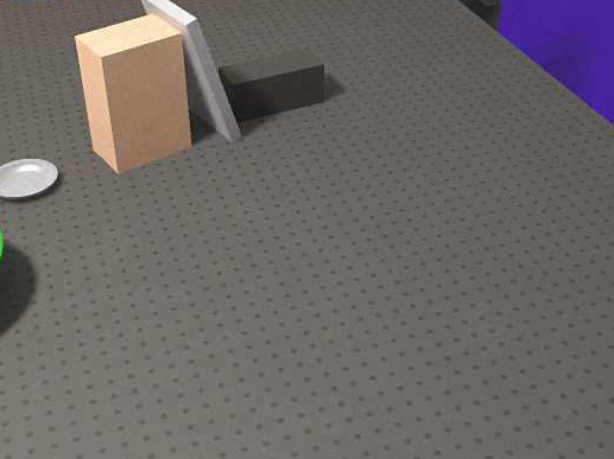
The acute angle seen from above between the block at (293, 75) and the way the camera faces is 65 deg.
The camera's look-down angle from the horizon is 38 deg.
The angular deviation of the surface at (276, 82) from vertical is 0 deg.
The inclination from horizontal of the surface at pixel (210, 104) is 74 deg.
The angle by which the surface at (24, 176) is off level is 2 deg.
